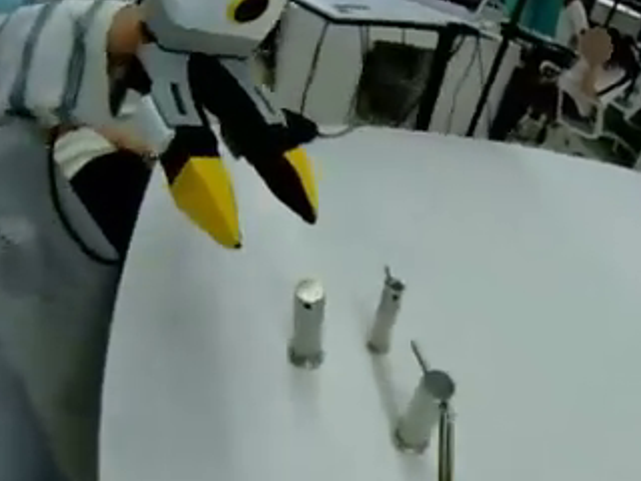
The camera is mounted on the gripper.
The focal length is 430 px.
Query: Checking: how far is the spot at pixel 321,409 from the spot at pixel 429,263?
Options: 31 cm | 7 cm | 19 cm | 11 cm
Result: 19 cm
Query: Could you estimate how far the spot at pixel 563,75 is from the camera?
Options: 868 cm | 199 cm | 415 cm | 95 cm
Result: 199 cm
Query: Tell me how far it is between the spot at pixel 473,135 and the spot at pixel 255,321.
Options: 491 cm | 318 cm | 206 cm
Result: 206 cm
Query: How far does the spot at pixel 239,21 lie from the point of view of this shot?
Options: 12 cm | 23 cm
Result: 23 cm
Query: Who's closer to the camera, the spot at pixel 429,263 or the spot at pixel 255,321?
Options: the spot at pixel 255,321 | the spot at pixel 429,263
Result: the spot at pixel 255,321
